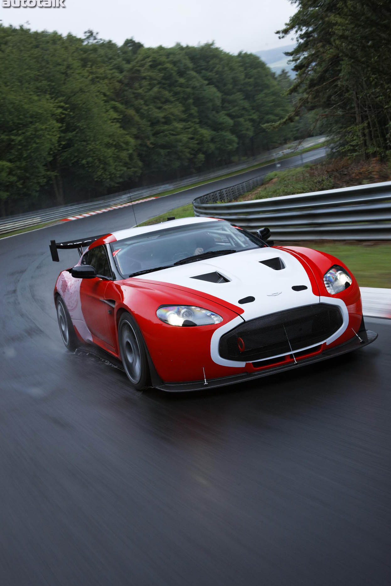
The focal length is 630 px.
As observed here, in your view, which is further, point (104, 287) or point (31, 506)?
point (104, 287)

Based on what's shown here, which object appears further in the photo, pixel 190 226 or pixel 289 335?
pixel 190 226

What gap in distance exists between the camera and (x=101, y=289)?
17.8ft

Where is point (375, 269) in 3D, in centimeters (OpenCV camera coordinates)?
(234, -30, 814)

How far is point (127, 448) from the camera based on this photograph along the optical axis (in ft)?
12.1

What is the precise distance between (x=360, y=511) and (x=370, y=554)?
0.30 metres

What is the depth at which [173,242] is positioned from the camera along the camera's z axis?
5595mm

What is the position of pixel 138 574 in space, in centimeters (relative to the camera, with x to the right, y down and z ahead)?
(-21, 106, 235)

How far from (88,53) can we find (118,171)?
11607 mm

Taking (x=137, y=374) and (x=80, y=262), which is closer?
(x=137, y=374)

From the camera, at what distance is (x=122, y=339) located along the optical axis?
4.88m

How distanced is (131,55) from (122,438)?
2877 inches

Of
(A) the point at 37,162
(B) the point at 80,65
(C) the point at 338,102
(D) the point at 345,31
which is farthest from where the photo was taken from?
(B) the point at 80,65

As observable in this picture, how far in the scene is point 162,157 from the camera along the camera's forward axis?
2593 inches

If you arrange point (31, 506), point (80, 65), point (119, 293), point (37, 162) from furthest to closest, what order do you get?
point (80, 65), point (37, 162), point (119, 293), point (31, 506)

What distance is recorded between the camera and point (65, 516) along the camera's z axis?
2927mm

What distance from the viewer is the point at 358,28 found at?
18161mm

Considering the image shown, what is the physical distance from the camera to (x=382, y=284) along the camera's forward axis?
7.35m

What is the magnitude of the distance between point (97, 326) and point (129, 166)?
185 feet

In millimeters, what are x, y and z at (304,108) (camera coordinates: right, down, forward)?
(5333, -9058, 30837)

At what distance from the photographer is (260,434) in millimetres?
3537

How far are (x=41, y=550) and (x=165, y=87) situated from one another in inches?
2833

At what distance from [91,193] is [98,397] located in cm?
5482
